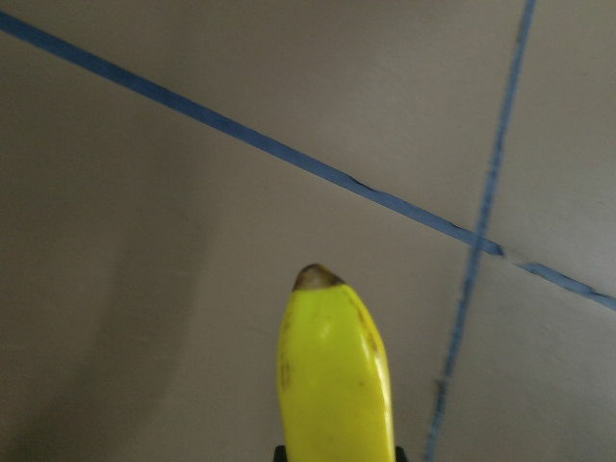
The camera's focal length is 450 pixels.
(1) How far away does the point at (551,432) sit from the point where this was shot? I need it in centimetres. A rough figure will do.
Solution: 38 cm.
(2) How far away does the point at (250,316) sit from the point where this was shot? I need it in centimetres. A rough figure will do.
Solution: 29 cm.
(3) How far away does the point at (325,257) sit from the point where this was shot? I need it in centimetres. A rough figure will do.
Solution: 31 cm.
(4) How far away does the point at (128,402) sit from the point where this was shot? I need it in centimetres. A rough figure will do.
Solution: 26 cm.
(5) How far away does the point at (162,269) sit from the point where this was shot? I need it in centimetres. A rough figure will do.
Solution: 27 cm.
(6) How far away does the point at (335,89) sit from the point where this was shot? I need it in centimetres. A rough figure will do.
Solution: 32 cm.
